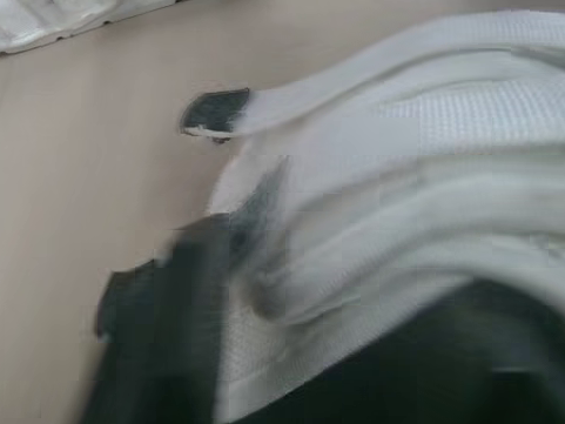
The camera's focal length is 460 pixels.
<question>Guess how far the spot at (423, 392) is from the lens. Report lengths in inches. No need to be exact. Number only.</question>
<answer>4</answer>
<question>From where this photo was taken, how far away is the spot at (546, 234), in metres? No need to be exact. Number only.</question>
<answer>0.09</answer>
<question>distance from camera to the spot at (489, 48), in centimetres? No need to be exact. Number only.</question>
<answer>10</answer>
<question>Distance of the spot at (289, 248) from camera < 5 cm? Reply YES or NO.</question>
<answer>NO.</answer>
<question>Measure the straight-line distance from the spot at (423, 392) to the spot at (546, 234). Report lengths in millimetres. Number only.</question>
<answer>39</answer>
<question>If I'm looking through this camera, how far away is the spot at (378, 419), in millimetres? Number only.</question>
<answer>114</answer>
